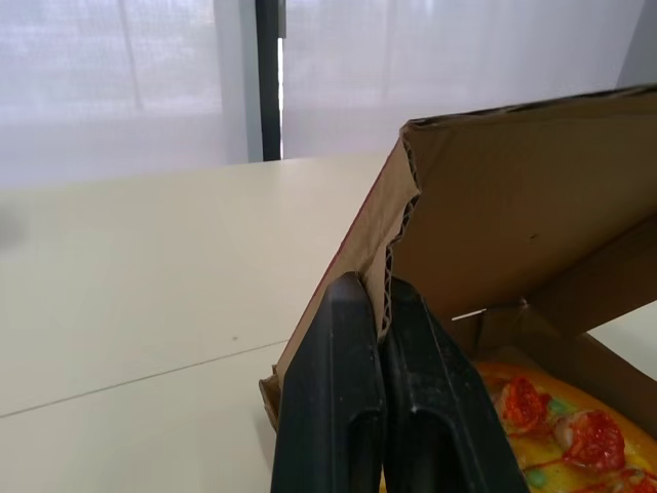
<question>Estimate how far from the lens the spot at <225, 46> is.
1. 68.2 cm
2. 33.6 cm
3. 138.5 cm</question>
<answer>1.</answer>
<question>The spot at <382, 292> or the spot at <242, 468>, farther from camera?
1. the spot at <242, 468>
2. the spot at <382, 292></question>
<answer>1.</answer>
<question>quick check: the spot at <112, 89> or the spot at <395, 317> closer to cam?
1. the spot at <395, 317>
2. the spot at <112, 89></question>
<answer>1.</answer>
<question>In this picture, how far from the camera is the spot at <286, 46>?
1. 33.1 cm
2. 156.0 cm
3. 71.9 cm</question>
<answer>3.</answer>
